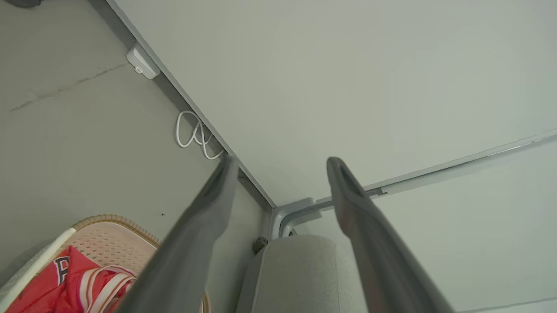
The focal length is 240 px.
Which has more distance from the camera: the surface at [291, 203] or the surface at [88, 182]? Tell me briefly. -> Farther: the surface at [291, 203]
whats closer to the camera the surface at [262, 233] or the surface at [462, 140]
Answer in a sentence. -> The closer one is the surface at [462, 140].
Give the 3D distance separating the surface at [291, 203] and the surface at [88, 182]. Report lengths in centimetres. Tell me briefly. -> approx 66.7 cm
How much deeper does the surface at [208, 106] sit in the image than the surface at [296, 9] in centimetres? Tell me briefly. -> Roughly 19.5 cm.
